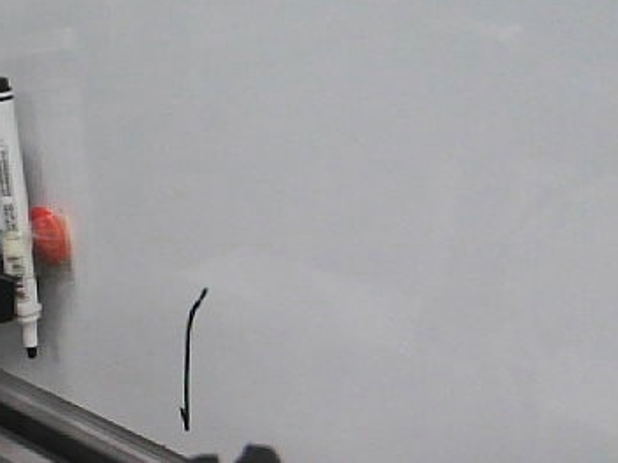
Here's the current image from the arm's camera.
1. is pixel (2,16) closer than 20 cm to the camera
no
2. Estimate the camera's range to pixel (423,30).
The depth is 27.4 cm.
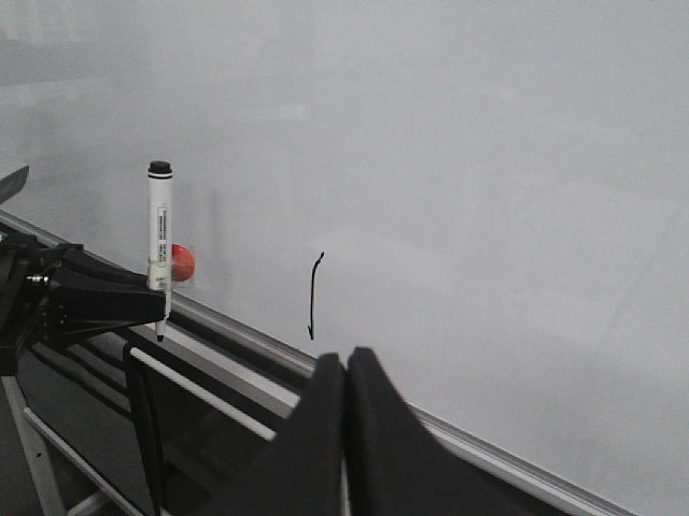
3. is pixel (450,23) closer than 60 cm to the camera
yes
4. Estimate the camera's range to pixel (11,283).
The depth is 32.3 cm.
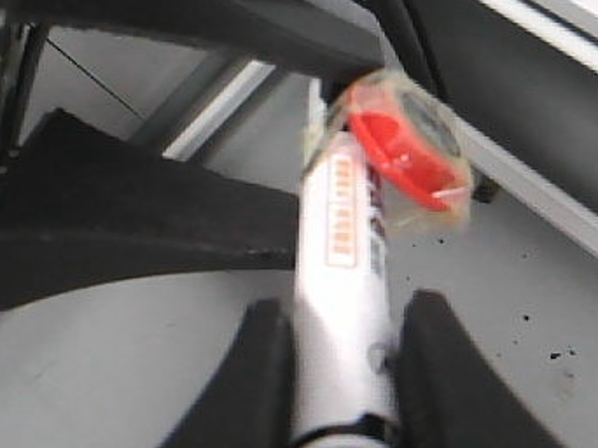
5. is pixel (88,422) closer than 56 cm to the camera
no
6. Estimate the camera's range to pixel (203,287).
The depth is 123.2 cm.
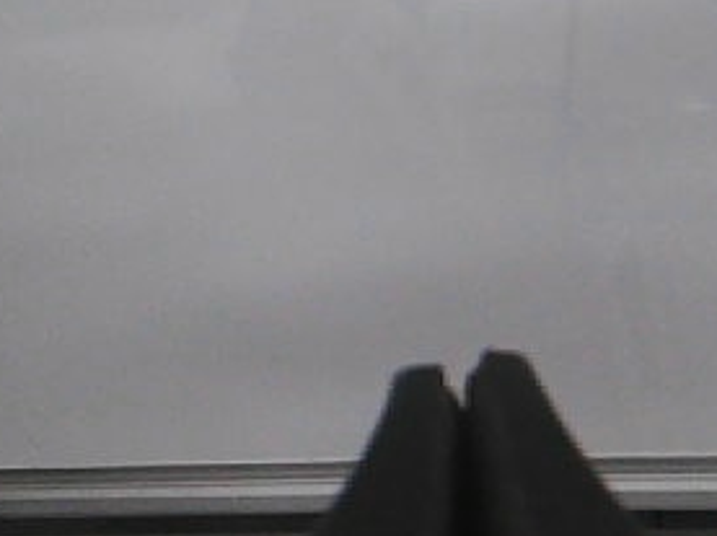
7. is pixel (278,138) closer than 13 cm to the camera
no
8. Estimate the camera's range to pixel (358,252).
The depth is 33.1 cm.
